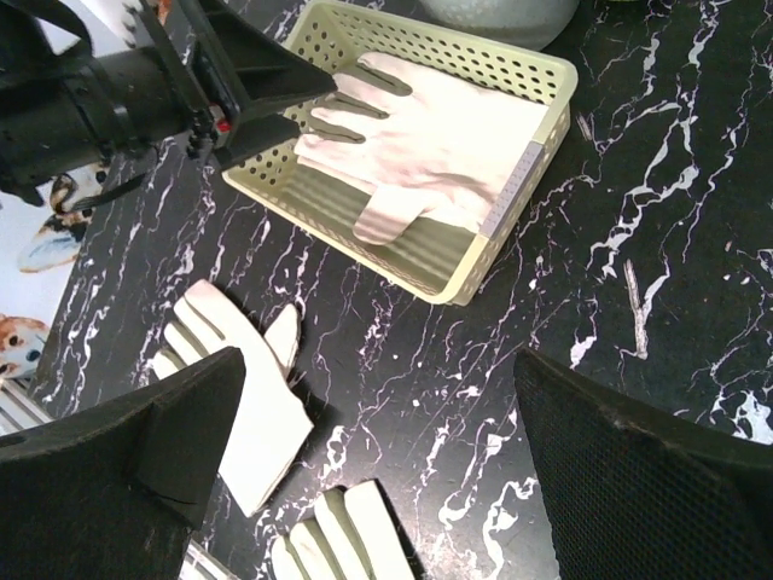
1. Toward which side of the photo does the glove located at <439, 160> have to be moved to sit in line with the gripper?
left
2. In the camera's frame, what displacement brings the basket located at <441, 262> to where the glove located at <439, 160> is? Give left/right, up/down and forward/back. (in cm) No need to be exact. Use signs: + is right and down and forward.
[0, -10, 0]
